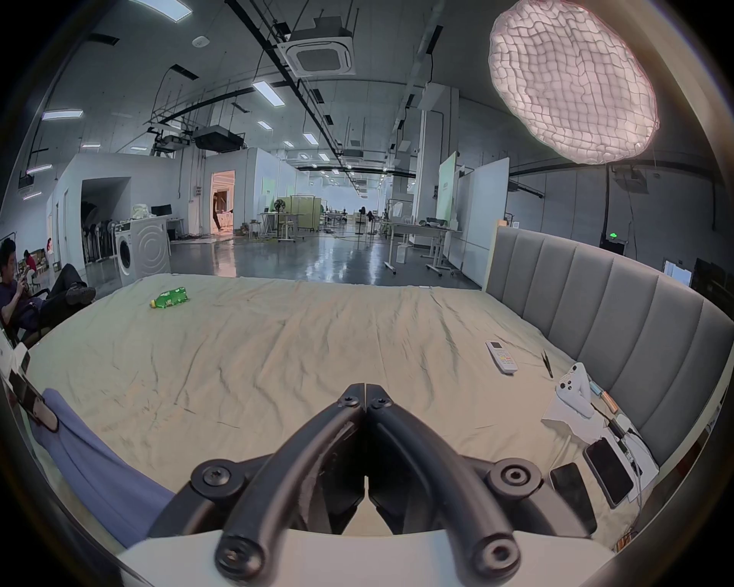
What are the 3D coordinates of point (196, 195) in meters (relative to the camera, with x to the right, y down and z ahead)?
(-5.648, -3.252, 5.205)

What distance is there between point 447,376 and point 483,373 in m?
0.098

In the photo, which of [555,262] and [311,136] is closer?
[555,262]

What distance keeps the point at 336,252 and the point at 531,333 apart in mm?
4081

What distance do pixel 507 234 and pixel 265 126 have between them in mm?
7948

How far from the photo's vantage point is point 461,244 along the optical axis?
11.348ft

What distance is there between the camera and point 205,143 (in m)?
4.247

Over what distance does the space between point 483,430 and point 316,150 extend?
820.4cm

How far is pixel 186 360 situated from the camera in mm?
374

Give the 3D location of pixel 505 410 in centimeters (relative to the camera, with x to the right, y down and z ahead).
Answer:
(27.5, 23.4, 33.6)

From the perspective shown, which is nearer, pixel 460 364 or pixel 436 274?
pixel 460 364

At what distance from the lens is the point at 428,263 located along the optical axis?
405.7cm

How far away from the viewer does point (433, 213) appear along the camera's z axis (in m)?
5.387

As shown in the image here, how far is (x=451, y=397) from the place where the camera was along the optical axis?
1.247ft

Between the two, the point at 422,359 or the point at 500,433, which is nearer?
the point at 500,433

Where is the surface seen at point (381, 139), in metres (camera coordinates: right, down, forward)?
(0.490, -5.312, 6.272)

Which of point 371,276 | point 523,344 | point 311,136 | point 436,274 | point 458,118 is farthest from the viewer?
point 311,136

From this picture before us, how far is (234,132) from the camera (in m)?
4.826

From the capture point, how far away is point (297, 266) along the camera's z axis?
325.4cm

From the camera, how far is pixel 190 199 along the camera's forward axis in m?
4.981

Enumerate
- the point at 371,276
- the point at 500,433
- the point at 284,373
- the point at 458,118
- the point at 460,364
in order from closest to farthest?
the point at 500,433 < the point at 284,373 < the point at 460,364 < the point at 371,276 < the point at 458,118

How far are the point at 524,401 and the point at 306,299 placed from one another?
744mm

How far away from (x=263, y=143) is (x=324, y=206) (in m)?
3.323
